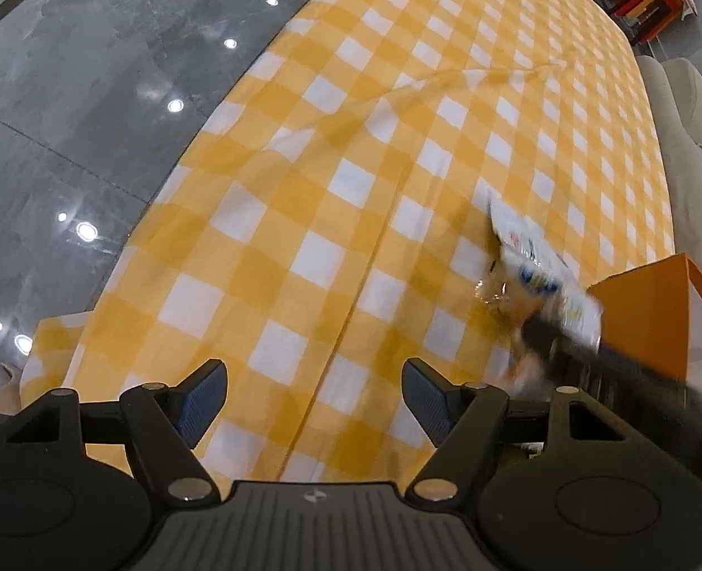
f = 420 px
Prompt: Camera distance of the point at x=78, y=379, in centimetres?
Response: From where the picture was taken, the point at x=78, y=379 is about 17.9cm away.

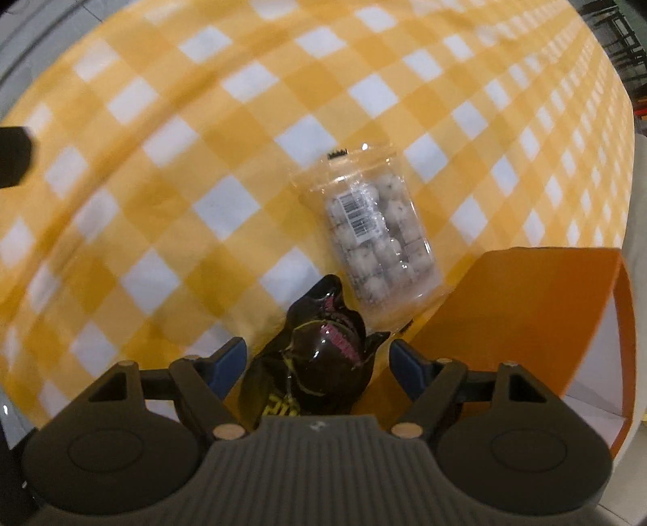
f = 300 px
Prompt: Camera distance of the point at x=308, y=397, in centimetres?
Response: From where the picture was taken, the point at x=308, y=397 is about 11.8cm away.

